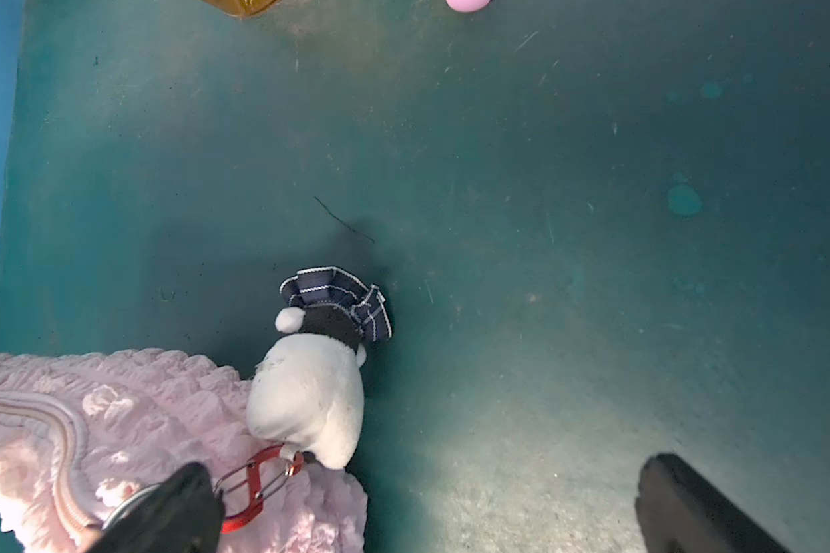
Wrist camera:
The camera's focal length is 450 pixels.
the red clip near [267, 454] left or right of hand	Left.
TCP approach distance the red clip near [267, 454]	7.8 centimetres.
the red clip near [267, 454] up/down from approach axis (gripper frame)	Down 8.6 centimetres.
